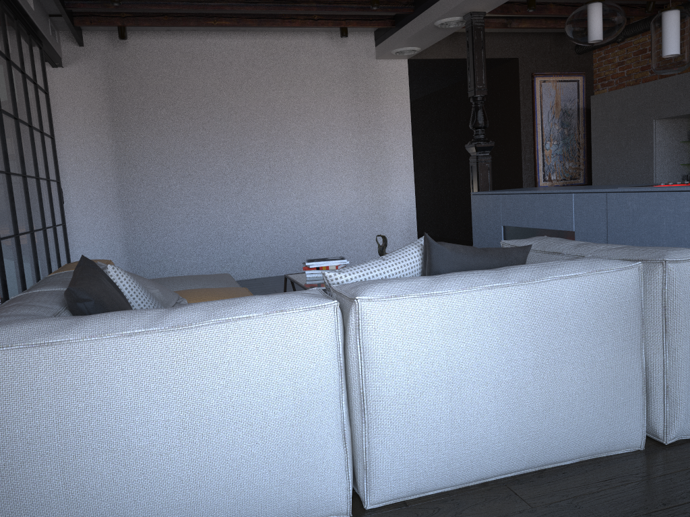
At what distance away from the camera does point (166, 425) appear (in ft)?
5.05

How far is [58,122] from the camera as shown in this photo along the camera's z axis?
611cm

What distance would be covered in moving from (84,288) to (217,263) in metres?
4.73

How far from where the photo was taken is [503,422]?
1.82m

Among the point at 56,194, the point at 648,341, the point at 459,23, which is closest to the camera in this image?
the point at 648,341

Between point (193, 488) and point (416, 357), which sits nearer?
point (193, 488)

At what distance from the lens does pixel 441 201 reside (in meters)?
10.0

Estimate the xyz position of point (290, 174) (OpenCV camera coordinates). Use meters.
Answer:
(-0.62, -1.01, 6.84)

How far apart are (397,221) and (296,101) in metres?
1.85

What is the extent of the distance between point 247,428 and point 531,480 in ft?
3.06

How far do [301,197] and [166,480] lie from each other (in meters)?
5.51

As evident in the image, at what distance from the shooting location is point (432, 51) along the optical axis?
7178mm

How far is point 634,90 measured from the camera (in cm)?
628

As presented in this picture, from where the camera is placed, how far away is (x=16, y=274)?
11.6 feet

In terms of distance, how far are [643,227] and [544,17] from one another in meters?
4.41

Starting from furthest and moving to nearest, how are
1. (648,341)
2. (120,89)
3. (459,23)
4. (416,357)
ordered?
(120,89), (459,23), (648,341), (416,357)

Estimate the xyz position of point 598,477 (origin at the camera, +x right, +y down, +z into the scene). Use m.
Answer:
(0.80, 0.68, 1.88)

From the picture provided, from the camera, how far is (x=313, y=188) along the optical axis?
273 inches

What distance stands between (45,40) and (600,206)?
475 cm

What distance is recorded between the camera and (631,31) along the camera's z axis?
680cm

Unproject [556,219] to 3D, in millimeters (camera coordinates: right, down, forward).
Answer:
(1438, -289, 4055)

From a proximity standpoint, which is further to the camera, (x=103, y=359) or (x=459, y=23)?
(x=459, y=23)

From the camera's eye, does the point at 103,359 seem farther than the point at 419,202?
No
